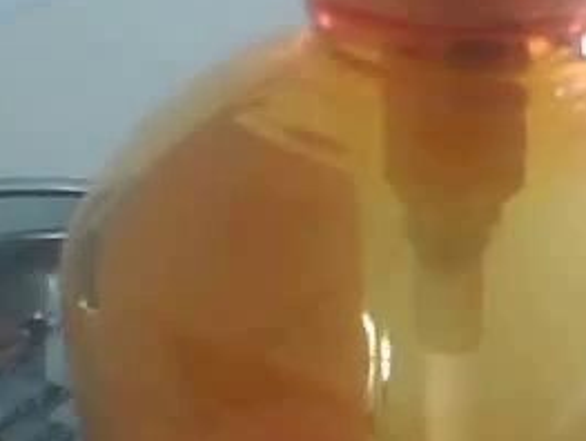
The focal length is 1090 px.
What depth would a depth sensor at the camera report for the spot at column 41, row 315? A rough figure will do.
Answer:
~35 cm.
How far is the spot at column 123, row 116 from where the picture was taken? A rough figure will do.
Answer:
~61 cm.
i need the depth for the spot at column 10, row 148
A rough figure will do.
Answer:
~58 cm.
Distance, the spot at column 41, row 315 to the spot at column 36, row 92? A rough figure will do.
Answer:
~31 cm.
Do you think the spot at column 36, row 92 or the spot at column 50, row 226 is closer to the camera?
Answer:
The spot at column 50, row 226.
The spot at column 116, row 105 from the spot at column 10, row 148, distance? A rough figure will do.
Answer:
~7 cm.
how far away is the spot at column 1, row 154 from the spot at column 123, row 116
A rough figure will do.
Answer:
~7 cm.
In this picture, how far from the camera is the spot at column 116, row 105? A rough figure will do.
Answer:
~62 cm.
